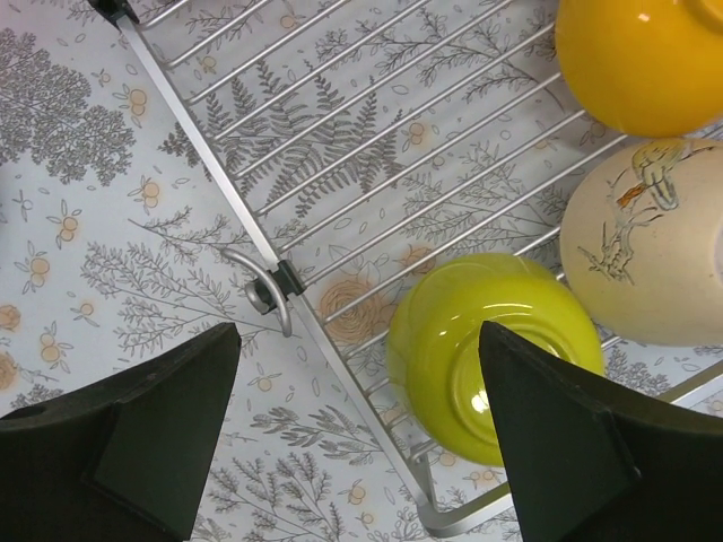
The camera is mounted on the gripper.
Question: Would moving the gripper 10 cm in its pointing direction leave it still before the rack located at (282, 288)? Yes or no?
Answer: No.

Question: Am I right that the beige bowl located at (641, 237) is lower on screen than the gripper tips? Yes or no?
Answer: No.

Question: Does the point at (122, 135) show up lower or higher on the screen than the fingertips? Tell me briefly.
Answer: The point at (122, 135) is higher in the picture.

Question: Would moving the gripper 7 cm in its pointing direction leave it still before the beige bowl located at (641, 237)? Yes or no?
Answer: No.

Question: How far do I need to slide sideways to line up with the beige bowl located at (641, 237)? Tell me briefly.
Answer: For the beige bowl located at (641, 237): 12.4 cm to the right.

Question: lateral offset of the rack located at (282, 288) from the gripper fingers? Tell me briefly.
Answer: Roughly 3.8 cm to the left for the rack located at (282, 288).

